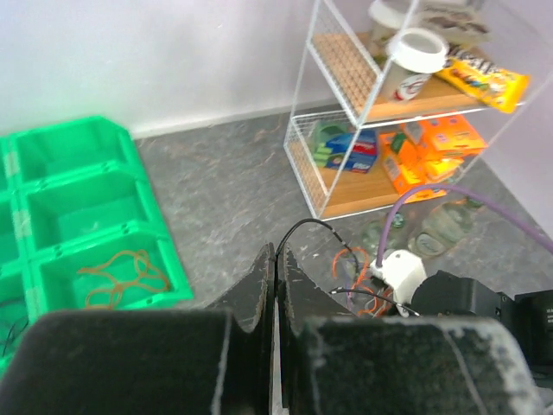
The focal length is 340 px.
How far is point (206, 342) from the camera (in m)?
0.032
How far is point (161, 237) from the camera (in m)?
0.526
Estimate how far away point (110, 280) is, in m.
0.517
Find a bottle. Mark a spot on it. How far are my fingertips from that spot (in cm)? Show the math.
Where the fingertips would meet: at (276, 252), depth ≈ 14.9 cm
Bottle: at (450, 222), depth ≈ 53.1 cm
Ahead = object depth - fingertip depth = 53.1 - 14.9 = 38.2 cm
Right of the fingertips ≈ 26.8 cm
Down from the fingertips ≈ 0.3 cm
Total distance = √(ahead² + right² + down²) = √(38.2² + 26.8² + 0.3²) = 46.7 cm
